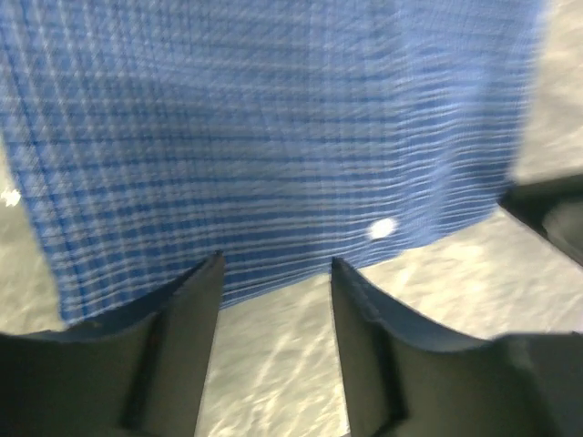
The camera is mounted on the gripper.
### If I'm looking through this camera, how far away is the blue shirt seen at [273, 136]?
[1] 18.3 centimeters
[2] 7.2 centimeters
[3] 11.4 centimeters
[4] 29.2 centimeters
[1] 18.3 centimeters

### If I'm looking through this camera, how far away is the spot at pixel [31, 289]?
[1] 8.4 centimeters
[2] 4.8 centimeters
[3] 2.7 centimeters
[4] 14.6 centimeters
[4] 14.6 centimeters

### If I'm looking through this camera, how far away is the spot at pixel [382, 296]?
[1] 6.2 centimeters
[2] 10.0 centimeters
[2] 10.0 centimeters

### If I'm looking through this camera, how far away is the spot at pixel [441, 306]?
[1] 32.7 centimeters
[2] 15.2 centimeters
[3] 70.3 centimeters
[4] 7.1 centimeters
[1] 32.7 centimeters

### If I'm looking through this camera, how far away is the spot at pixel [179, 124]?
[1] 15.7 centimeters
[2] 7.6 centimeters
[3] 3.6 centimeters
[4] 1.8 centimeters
[1] 15.7 centimeters

